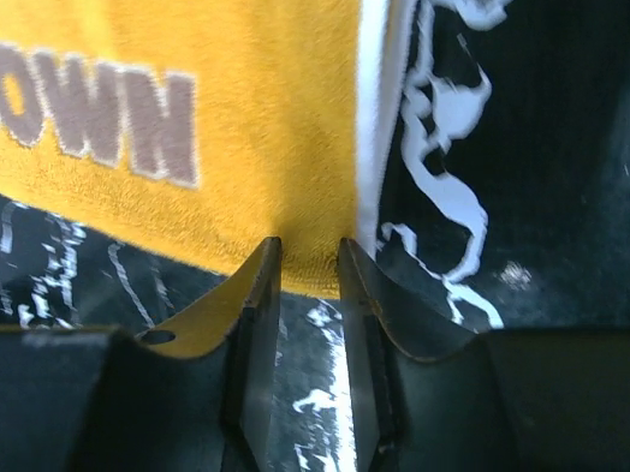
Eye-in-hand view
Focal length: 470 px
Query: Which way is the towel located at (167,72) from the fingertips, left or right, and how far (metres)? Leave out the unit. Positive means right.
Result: -0.044
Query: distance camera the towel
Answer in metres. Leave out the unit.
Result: 0.147
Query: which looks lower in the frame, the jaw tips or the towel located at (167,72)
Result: the jaw tips
